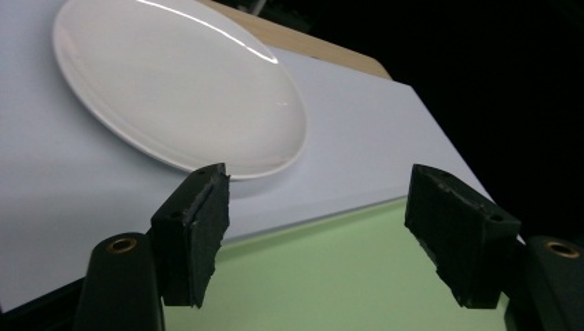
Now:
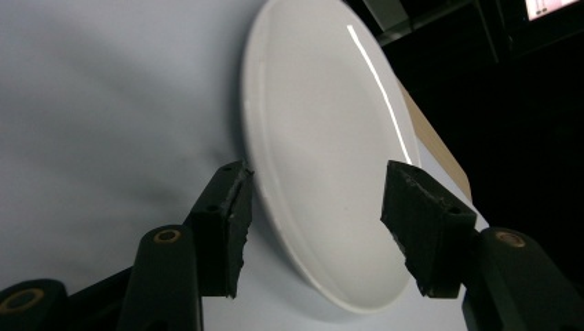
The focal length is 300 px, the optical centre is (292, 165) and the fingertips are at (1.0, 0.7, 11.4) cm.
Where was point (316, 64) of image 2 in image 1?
[144, 39]
